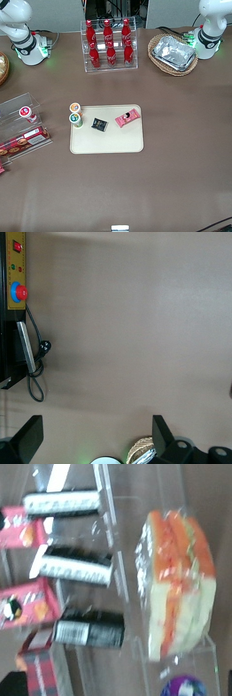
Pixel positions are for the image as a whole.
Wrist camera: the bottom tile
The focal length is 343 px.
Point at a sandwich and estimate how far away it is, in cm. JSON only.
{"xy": [179, 581], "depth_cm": 25.1}
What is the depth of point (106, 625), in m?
0.365
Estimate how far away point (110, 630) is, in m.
0.364
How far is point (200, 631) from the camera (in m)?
0.311
